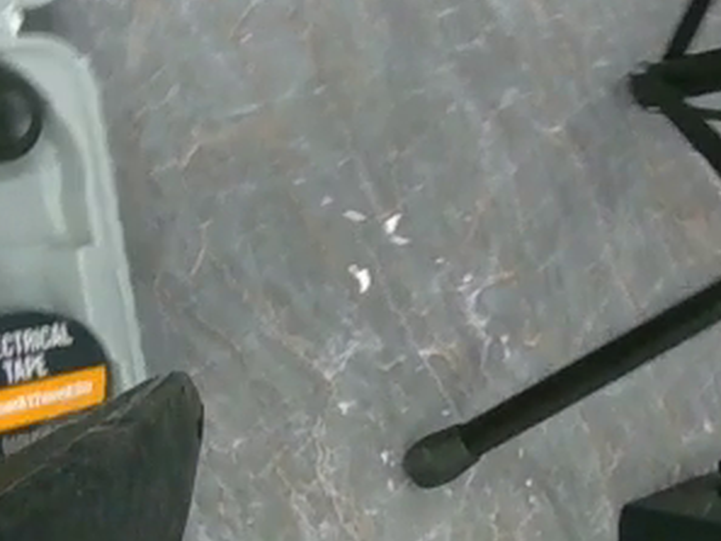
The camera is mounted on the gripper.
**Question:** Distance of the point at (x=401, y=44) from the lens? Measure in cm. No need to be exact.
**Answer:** It's roughly 40 cm from the lens.

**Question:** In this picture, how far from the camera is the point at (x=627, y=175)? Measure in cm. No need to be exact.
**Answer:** 48 cm, roughly.

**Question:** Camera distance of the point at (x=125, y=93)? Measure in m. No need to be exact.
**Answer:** The depth is 0.33 m.

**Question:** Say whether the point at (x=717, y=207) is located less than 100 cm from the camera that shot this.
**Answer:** Yes

